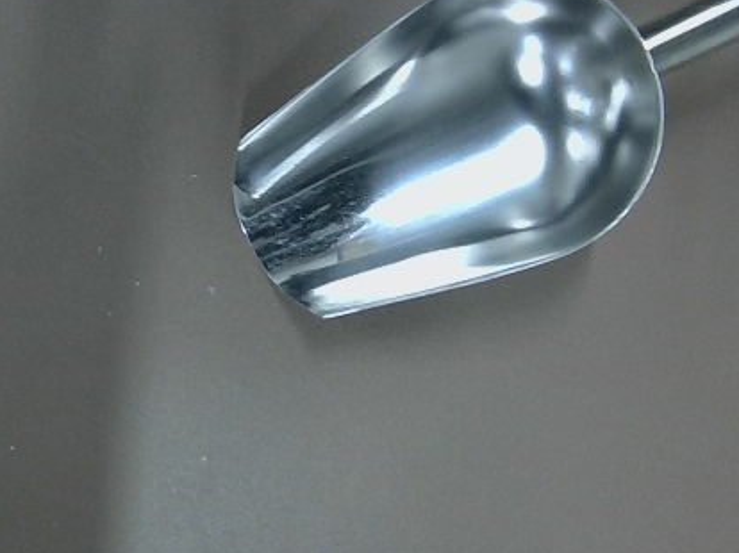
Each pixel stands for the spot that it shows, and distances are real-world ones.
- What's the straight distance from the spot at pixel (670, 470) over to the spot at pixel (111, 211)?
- The estimated distance from the spot at pixel (111, 211) to the spot at pixel (670, 470) is 0.236 metres.
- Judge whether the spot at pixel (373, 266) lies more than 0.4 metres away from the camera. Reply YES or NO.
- NO
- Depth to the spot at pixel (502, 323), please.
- From where the picture was taken, the spot at pixel (502, 323) is about 0.320 metres away.
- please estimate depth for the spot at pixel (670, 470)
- From the lens, the spot at pixel (670, 470) is about 0.334 metres away.
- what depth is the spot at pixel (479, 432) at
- The image puts the spot at pixel (479, 432) at a depth of 0.323 metres.
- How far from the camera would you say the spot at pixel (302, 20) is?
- The distance from the camera to the spot at pixel (302, 20) comes out to 0.301 metres.
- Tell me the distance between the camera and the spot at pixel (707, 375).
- In this image, the depth of the spot at pixel (707, 375) is roughly 0.333 metres.
